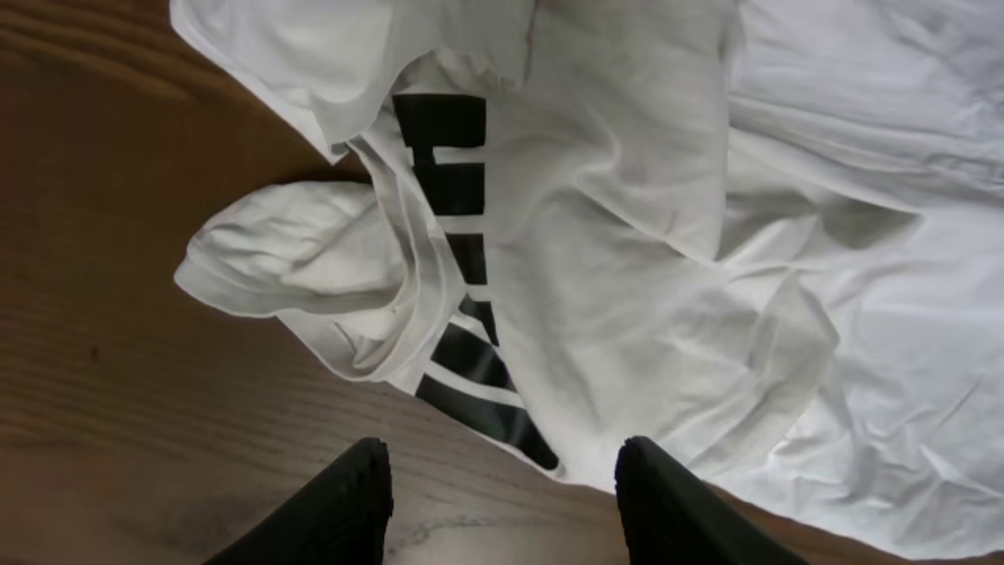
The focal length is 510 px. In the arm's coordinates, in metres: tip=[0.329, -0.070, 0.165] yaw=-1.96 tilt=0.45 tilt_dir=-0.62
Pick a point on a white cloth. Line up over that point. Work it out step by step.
White cloth: pixel (741, 291)
Going straight down, the gripper lands at: (468, 346)
Offset right in the picture ≈ 0.145 m
Offset up in the picture ≈ 0.028 m
Picture right, in the arm's axes = (cos(yaw), sin(yaw)) = (cos(-1.96), sin(-1.96)) = (-0.379, -0.925)
Picture up, in the arm's axes = (-sin(yaw), cos(yaw)) = (0.925, -0.379)
Move = offset right × picture right + offset up × picture up = 0.145 × (-0.379, -0.925) + 0.028 × (0.925, -0.379) = (-0.029, -0.145) m
Target = tip + move = (0.329, -0.070) + (-0.029, -0.145) = (0.300, -0.215) m
Distance to move = √((-0.029)² + (-0.145)²) = 0.148 m
Lined up to begin with (within 0.02 m)? 0.148 ≥ 0.02, so no
